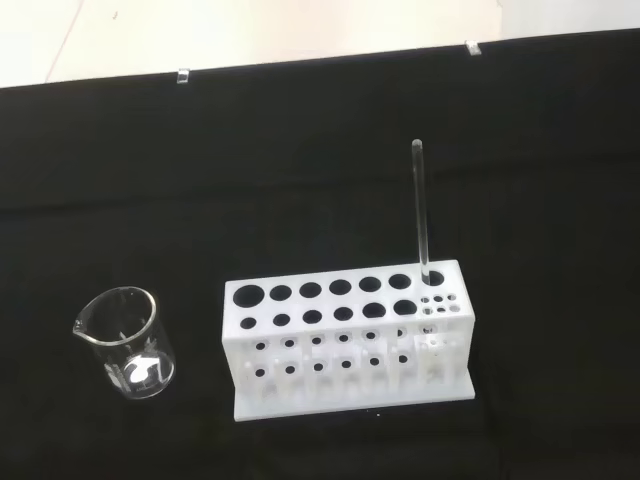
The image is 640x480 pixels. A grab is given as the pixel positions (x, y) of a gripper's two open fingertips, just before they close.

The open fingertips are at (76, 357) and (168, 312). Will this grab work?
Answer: Yes

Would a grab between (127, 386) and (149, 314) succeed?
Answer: No

